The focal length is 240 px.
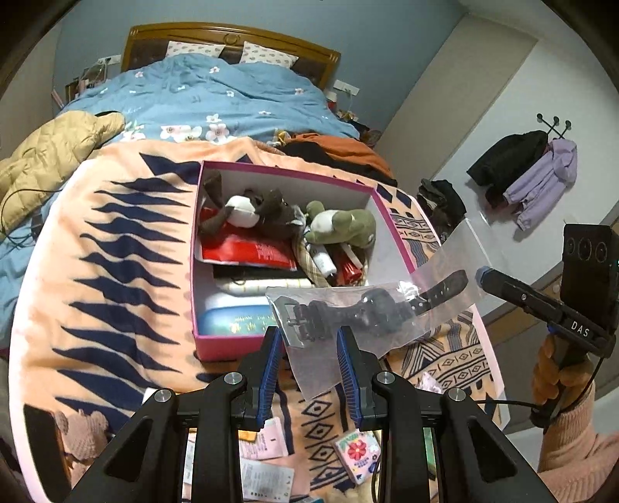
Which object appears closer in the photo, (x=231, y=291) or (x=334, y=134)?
(x=231, y=291)

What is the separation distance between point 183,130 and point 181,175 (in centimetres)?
35.1

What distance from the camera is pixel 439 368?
39.0cm

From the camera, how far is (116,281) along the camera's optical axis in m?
0.243

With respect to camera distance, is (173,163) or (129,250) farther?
(173,163)

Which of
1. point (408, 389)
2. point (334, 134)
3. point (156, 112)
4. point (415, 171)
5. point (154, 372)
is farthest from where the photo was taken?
point (415, 171)

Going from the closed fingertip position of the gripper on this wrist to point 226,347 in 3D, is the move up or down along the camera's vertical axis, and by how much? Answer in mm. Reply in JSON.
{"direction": "down", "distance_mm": 36}

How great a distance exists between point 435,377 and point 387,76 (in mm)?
2484

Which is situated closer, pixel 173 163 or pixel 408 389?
pixel 408 389

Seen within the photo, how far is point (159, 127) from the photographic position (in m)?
0.523

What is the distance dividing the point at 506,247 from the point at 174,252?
1763 millimetres

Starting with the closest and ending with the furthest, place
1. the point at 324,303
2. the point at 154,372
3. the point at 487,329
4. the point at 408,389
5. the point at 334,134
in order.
the point at 408,389 < the point at 324,303 < the point at 154,372 < the point at 334,134 < the point at 487,329

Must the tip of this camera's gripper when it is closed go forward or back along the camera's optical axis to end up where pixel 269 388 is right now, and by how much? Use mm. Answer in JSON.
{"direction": "back", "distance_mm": 50}

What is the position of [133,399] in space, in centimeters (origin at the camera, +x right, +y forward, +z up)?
(-20.4, 18.9, -14.6)

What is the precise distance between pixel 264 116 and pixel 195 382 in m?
0.951

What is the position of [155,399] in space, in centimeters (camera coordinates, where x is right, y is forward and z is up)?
(-5.3, 6.0, -4.3)

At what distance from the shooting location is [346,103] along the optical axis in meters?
1.842

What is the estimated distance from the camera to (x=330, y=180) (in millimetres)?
370

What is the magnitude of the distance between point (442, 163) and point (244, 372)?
2.153 meters

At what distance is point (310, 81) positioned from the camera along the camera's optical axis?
1.371m

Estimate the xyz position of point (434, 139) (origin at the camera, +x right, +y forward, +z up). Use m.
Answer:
(1.093, 1.666, 1.188)

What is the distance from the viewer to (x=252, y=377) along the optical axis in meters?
0.081

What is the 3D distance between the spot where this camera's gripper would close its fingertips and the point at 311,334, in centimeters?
0.3

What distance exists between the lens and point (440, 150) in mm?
1635

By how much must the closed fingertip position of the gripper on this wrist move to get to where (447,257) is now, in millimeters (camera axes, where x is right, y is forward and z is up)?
(116, 48, 48)

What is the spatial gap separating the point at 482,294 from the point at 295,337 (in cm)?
15.2

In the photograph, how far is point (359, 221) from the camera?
347mm
